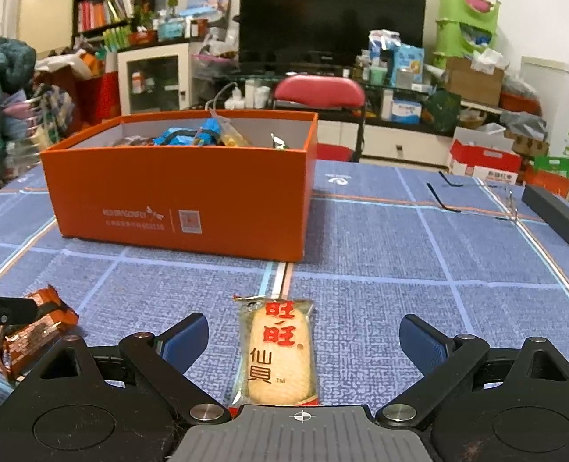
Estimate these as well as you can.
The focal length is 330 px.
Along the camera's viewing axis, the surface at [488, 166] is 1241 millimeters out.
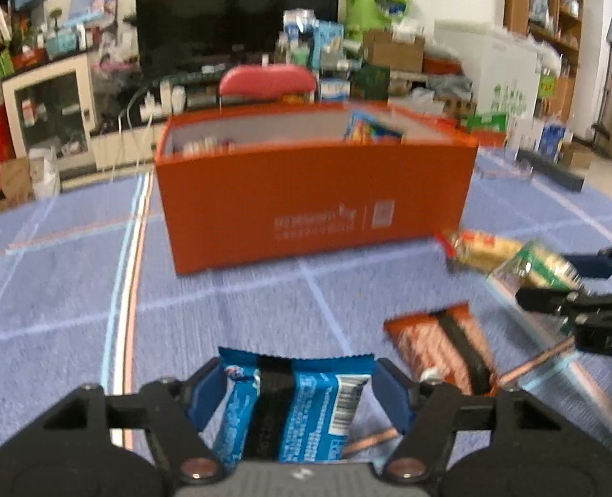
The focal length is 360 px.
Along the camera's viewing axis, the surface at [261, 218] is 275 millimeters out.
